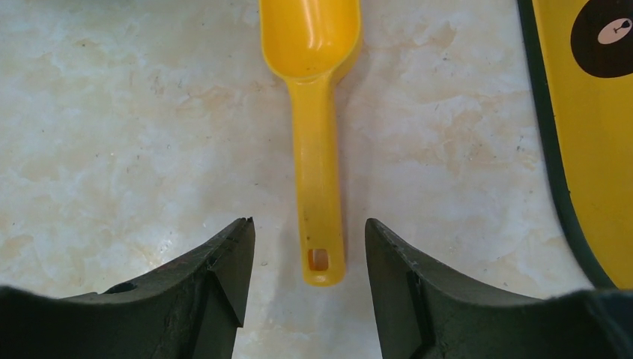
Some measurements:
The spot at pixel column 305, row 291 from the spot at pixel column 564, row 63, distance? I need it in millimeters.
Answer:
Approximately 205 mm
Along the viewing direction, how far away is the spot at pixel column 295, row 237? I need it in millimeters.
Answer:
Approximately 199 mm
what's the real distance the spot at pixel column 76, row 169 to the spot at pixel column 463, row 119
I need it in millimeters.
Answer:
Approximately 263 mm
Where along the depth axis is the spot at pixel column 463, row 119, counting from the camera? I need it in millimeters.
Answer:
Approximately 204 mm
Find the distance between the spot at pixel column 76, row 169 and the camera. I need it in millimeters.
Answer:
Approximately 224 mm
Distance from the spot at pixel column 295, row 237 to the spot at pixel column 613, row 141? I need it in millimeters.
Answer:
Approximately 179 mm
